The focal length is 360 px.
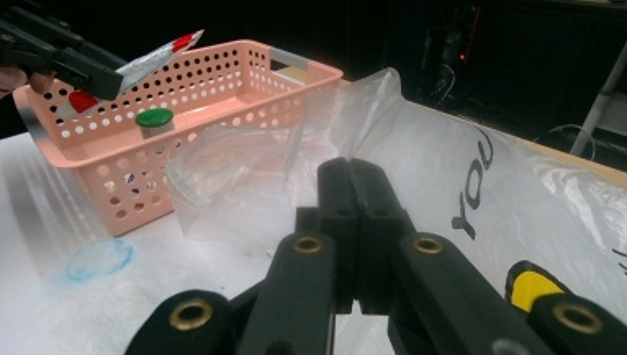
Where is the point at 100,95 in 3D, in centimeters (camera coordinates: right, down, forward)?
(-16.0, -6.2, 26.9)

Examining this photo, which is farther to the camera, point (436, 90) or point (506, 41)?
point (436, 90)

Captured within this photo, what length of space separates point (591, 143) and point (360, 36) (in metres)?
1.008

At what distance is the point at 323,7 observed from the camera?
1.428 m

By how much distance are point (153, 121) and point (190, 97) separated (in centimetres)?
14.6

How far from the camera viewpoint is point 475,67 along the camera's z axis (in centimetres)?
181.6

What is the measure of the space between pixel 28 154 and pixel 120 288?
271 millimetres

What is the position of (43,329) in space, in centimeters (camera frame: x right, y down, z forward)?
(-18.1, 10.2, 23.9)

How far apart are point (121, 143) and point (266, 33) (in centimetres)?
110.8

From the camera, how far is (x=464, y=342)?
0.160ft

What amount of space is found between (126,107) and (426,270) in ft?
1.563

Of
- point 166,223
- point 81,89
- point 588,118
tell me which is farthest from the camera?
point 588,118

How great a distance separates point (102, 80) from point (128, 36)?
942mm

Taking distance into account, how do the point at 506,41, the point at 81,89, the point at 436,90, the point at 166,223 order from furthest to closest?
the point at 436,90 → the point at 506,41 → the point at 166,223 → the point at 81,89

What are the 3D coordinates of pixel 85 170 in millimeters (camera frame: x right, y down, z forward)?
(-167, -5, 262)

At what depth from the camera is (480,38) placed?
5.759 ft

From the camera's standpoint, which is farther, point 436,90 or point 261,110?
point 436,90

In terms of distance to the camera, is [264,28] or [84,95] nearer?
[84,95]

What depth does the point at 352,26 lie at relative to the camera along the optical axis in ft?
4.728

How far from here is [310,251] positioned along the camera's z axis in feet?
0.235

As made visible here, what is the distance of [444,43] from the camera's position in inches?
69.60

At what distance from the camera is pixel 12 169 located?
396mm

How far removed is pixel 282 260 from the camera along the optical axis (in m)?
0.068
